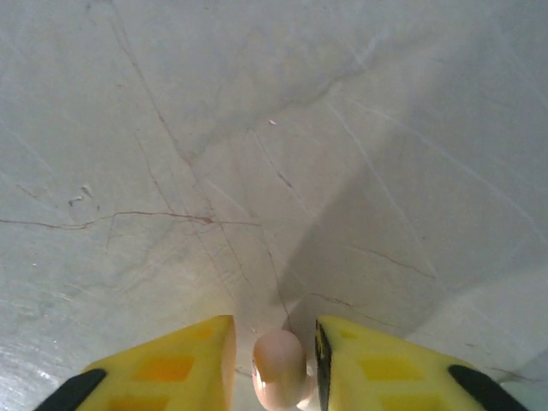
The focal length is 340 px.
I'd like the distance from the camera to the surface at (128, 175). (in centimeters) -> About 9.0 cm
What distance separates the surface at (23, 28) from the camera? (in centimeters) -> About 8.3 cm
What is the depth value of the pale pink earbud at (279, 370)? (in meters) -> About 0.088 m
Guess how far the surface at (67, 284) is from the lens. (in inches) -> About 4.0 in
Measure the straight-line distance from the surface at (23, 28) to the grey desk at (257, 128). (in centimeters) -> About 6.3 cm
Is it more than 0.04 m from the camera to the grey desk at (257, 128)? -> Yes
